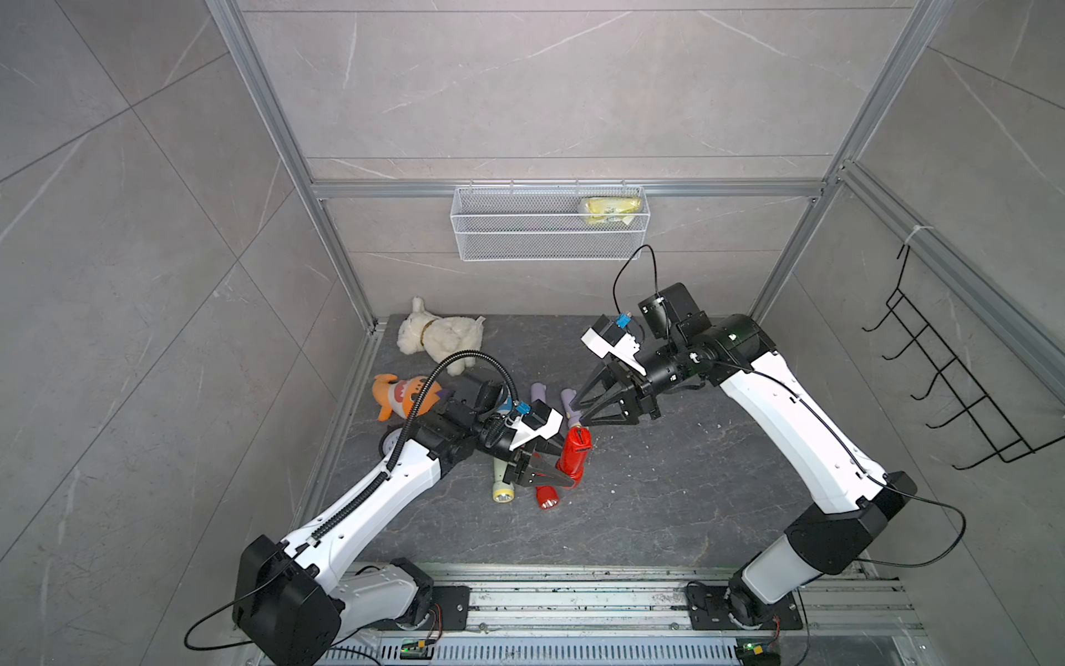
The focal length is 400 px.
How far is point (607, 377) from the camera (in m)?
0.580
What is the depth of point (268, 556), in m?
0.404
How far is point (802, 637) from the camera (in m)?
0.709
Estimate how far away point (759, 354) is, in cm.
47.6
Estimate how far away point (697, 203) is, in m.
0.985
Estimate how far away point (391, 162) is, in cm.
90.3
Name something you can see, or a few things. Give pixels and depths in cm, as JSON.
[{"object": "yellow item in basket", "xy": [602, 209], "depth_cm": 86.4}]
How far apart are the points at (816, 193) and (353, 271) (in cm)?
118.6
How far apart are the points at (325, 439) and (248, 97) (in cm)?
75.5
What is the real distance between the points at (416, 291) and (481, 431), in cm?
71.0
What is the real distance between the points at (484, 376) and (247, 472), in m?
0.539
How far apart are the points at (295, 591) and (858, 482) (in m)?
0.572
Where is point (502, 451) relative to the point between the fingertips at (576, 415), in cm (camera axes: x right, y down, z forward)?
-10.7, 6.0, 3.9
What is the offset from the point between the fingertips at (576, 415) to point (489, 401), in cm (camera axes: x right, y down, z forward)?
-12.6, -1.5, 3.6
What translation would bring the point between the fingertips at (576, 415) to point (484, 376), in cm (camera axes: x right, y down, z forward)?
-13.2, -5.4, 2.2
